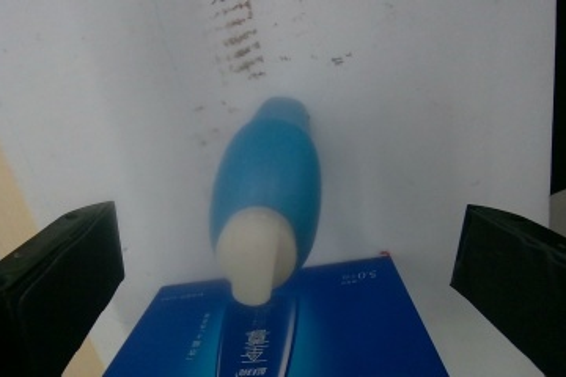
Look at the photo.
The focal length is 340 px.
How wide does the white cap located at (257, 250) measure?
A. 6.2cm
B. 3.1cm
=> B. 3.1cm
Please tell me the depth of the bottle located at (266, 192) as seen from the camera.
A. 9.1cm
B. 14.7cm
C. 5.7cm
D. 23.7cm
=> B. 14.7cm
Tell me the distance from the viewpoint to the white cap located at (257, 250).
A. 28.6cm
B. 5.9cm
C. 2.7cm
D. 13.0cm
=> D. 13.0cm
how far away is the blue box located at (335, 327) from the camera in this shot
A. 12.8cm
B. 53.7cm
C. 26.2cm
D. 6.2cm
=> C. 26.2cm
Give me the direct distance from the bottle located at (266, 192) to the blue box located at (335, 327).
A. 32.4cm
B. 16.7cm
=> B. 16.7cm
